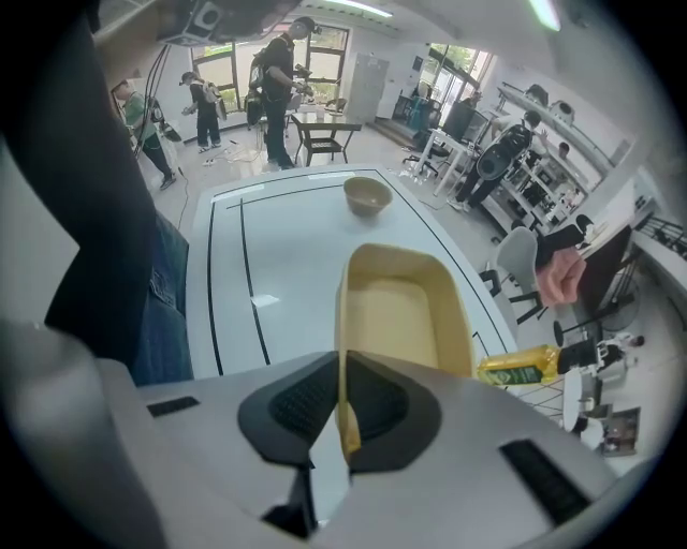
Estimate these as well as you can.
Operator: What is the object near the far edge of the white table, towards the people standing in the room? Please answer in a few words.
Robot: A brown bowl
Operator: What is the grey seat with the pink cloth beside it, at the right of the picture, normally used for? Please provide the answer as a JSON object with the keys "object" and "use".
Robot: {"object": "chair", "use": "sitting on"}
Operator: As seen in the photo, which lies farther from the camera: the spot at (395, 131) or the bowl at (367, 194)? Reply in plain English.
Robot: The spot at (395, 131) is further.
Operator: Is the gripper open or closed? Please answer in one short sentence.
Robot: The gripper is closed on the rim of a yellow container.
